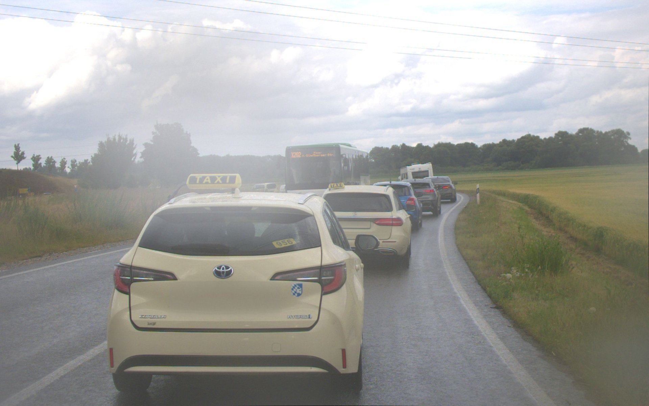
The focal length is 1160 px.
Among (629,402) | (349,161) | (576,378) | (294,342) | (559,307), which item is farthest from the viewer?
(349,161)

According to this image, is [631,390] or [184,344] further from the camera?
[631,390]

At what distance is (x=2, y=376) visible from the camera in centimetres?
915

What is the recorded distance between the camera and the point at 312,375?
7209mm

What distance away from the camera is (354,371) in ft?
23.9

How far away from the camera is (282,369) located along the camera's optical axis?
7.14m

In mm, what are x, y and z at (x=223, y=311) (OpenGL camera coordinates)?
(-614, -692, -7171)

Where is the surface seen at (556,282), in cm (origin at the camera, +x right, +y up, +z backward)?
(352, -124, -1743)

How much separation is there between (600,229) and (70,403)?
97.8 feet

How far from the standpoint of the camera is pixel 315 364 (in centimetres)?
715

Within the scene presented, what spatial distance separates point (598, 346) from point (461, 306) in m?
4.83

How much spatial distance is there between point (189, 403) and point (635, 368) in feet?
11.0

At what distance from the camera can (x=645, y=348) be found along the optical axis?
909cm

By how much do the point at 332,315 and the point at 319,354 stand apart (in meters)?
0.26

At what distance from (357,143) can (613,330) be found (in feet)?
150

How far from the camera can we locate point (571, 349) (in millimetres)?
9988

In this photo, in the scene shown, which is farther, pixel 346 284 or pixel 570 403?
pixel 570 403

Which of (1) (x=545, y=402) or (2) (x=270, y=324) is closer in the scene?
(2) (x=270, y=324)

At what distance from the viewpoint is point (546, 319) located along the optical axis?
12.0 m

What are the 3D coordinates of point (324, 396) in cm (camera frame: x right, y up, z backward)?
(2, -132, -780)

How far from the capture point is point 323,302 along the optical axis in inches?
284

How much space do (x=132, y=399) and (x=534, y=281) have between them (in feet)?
31.8

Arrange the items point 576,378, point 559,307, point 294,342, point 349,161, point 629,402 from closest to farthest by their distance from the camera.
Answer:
1. point 294,342
2. point 629,402
3. point 576,378
4. point 559,307
5. point 349,161
